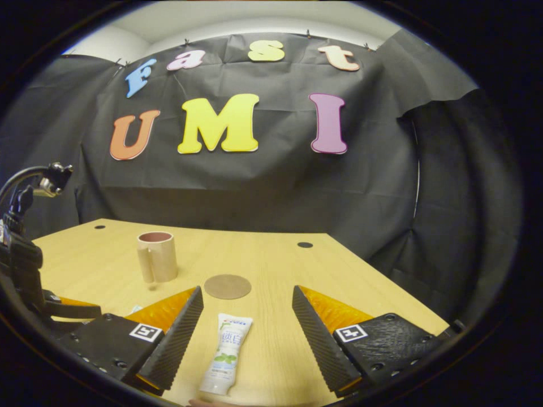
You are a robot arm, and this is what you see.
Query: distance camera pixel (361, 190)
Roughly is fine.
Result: 26 inches
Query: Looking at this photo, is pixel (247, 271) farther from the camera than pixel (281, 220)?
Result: nope
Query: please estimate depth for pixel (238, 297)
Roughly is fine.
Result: 10 inches
